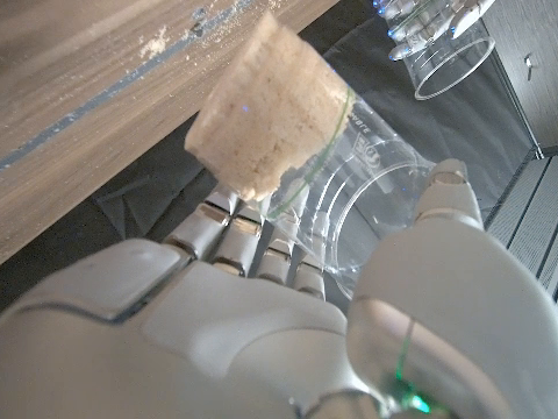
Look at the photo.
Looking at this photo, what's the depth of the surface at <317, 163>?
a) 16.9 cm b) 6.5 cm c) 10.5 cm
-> c)
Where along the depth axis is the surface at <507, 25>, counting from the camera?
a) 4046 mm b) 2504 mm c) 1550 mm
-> c)
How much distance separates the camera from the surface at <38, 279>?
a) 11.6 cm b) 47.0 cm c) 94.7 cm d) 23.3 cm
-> b)
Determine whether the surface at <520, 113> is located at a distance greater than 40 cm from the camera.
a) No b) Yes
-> b)
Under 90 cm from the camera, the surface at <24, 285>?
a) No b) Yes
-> b)
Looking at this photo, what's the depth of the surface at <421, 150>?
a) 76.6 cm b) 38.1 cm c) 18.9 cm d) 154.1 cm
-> a)
